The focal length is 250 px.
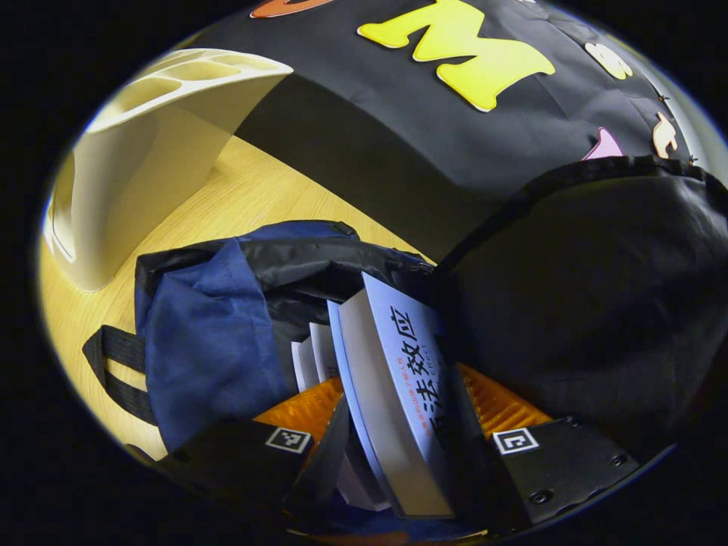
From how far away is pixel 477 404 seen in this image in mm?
86

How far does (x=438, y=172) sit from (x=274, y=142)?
315 millimetres

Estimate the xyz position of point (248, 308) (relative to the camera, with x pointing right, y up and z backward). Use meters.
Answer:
(-0.087, -0.028, -0.162)

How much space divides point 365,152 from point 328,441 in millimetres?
443

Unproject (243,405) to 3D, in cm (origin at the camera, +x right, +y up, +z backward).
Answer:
(-8.5, -9.5, -12.1)

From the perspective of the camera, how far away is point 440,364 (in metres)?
0.12

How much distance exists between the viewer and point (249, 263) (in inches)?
6.69

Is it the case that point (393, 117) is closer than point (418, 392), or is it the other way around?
point (418, 392)

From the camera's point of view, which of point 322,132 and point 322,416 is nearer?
point 322,416

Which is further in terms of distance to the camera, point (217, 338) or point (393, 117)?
point (393, 117)

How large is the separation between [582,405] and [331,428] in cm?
10.1

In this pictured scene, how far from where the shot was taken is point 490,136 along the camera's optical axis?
1.089 feet

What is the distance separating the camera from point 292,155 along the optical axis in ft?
1.26

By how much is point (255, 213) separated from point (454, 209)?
37.0cm

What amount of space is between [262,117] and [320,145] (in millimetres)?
136

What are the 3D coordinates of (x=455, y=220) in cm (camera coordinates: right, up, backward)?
(18.8, 12.8, -46.7)

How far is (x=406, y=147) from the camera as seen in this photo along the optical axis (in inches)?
14.56

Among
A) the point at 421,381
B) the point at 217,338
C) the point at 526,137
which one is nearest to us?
the point at 421,381

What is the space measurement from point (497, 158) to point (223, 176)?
470 millimetres

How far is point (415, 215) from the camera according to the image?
1.558ft

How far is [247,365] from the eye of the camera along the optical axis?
141mm

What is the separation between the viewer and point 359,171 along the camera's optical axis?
0.41 metres

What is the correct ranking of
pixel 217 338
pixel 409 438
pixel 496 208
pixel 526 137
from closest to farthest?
pixel 409 438 → pixel 217 338 → pixel 526 137 → pixel 496 208
